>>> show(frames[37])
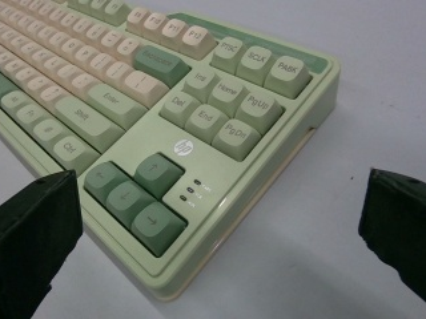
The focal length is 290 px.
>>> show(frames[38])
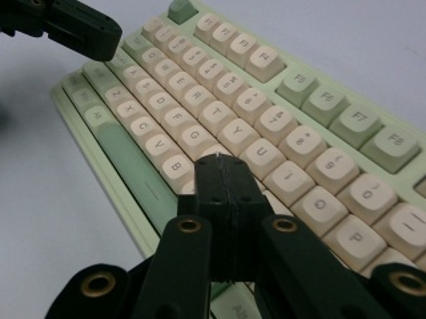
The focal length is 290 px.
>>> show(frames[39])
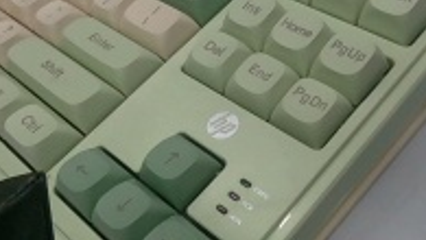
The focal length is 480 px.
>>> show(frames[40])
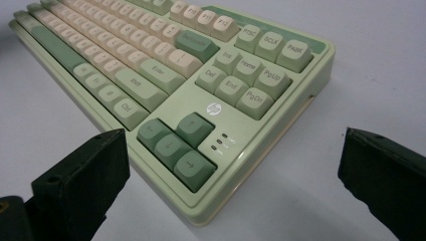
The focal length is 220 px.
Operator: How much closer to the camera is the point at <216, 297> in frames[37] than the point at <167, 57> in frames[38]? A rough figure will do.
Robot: 0.08 m
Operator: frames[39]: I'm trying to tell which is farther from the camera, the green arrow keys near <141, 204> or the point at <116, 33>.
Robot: The point at <116, 33>
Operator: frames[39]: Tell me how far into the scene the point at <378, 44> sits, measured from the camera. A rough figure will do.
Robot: 0.15 m
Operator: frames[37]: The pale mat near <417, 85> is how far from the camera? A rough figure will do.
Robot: 0.19 m
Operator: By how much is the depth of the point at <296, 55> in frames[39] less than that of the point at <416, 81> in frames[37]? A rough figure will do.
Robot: 0.04 m
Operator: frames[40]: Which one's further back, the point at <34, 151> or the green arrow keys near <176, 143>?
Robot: The point at <34, 151>
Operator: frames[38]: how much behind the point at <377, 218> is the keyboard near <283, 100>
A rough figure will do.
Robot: 0.04 m
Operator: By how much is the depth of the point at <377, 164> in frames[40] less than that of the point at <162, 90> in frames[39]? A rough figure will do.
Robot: 0.09 m
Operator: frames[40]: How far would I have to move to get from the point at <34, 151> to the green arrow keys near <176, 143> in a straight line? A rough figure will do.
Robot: 0.14 m
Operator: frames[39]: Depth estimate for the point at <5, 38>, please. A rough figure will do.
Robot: 0.18 m
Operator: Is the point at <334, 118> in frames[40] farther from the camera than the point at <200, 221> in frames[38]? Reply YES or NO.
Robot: YES
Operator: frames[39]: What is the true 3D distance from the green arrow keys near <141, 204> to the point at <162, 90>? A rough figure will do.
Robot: 0.04 m
